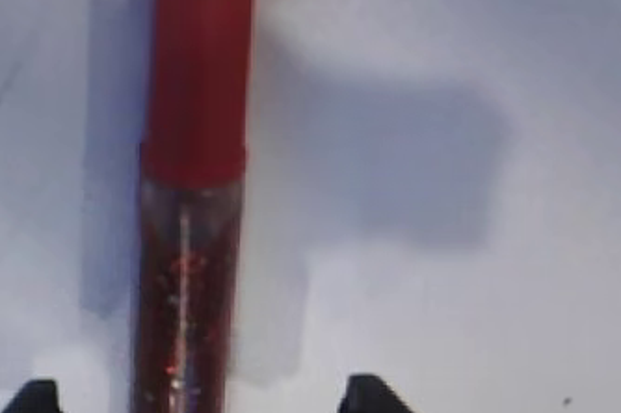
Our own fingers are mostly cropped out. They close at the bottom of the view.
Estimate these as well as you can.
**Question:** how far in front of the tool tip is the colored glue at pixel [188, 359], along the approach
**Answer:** Around 0.9 centimeters to go.

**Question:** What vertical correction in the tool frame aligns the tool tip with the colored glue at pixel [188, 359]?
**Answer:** That's 0.1 centimeters up, gripper frame.

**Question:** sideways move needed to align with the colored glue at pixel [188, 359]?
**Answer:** Looks like 0.1 centimeters left.

